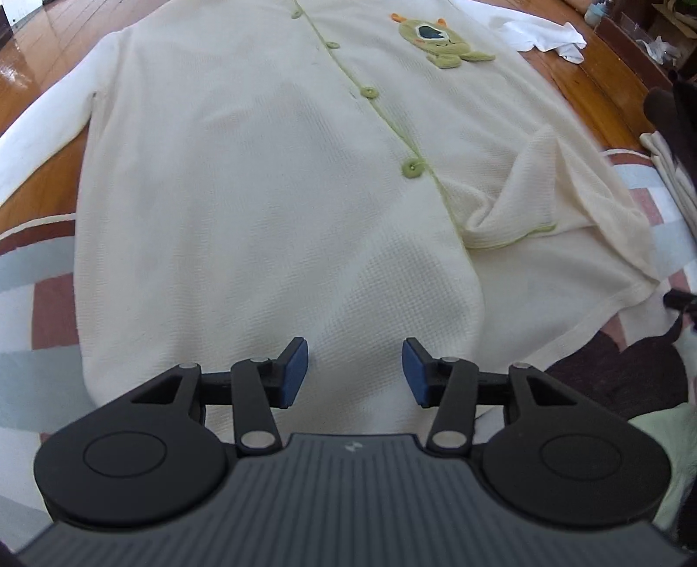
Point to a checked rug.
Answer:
(38, 314)

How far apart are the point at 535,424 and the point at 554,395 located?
2.0 cm

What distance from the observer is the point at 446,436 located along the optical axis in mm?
62

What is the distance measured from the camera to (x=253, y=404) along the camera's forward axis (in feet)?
0.254

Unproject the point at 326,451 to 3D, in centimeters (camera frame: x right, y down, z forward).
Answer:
(-0.4, 3.3, 5.9)

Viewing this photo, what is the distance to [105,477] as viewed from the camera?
43 mm

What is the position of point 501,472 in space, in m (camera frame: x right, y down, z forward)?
(0.028, 0.035, 0.048)

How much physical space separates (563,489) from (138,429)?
8.9cm

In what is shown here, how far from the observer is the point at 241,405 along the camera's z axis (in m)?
0.076

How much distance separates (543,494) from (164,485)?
7.2 cm

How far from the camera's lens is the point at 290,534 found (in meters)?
0.040

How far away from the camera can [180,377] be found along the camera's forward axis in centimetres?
8.4

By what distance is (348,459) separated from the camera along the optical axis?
0.056 meters

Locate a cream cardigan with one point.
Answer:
(243, 183)

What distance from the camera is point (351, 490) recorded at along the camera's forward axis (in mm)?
49

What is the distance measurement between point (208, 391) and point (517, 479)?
82mm

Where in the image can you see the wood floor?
(43, 38)
